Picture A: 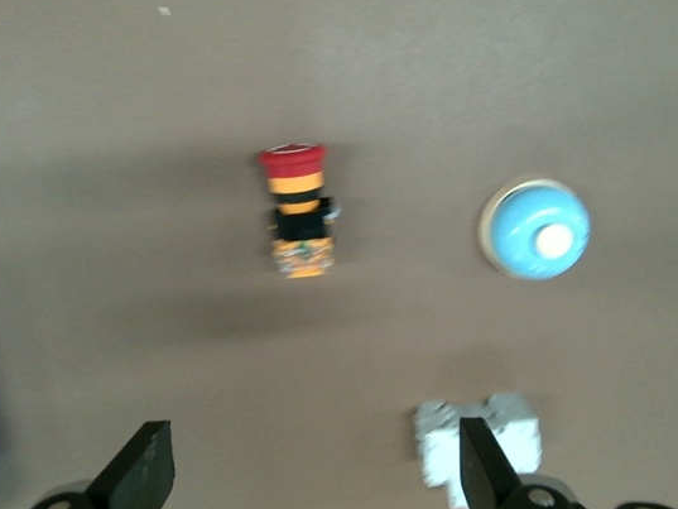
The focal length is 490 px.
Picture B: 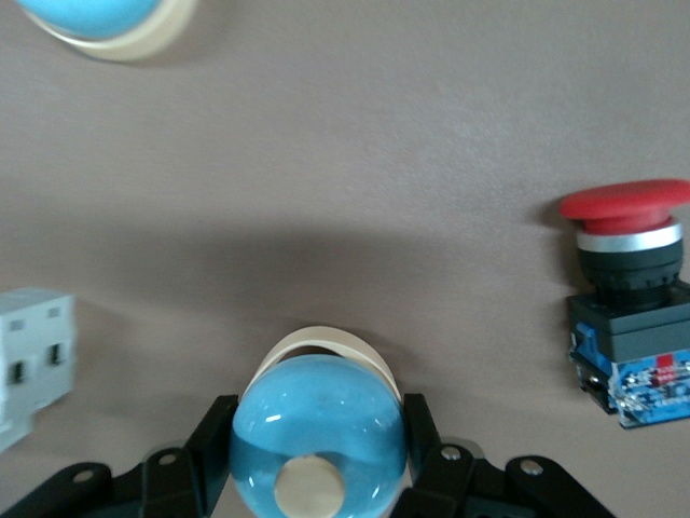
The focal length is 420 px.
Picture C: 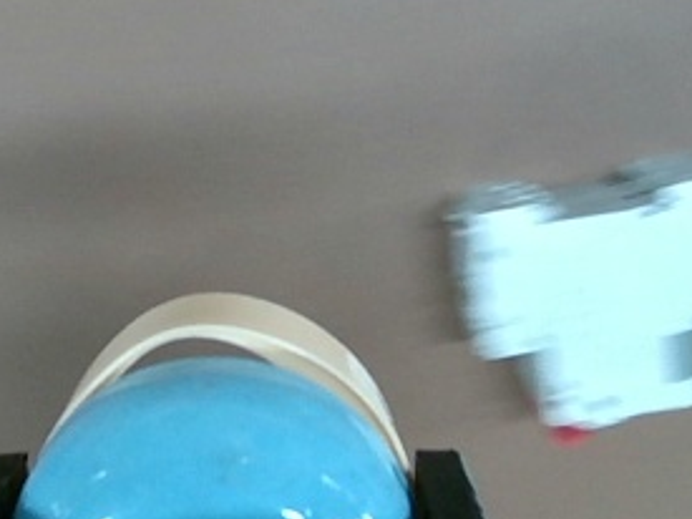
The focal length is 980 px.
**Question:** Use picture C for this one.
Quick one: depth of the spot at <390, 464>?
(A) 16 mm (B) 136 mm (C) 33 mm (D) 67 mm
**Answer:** B

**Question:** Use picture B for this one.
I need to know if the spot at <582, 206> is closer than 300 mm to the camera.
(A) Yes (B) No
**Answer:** A

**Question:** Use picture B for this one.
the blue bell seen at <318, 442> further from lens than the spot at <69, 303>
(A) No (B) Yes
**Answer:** A

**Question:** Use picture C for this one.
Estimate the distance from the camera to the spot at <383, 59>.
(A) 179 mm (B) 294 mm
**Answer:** B

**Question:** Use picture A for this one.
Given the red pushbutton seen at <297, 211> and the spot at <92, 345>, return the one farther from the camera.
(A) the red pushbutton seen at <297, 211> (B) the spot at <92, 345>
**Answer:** B

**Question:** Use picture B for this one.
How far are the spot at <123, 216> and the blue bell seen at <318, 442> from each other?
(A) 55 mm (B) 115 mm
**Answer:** B

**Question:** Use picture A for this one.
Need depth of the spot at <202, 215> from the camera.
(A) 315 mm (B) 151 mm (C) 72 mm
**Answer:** A

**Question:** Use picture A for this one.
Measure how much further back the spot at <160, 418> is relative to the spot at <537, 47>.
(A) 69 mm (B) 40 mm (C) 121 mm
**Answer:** A

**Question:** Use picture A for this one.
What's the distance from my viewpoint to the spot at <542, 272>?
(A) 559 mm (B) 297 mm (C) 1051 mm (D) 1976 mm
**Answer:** B

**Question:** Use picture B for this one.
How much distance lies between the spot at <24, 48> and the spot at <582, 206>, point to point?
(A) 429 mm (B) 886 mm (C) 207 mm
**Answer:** C

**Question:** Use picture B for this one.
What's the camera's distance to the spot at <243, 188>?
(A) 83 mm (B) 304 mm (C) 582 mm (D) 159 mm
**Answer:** D

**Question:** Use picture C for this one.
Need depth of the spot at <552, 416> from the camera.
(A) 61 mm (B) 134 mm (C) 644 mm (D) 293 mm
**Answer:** D

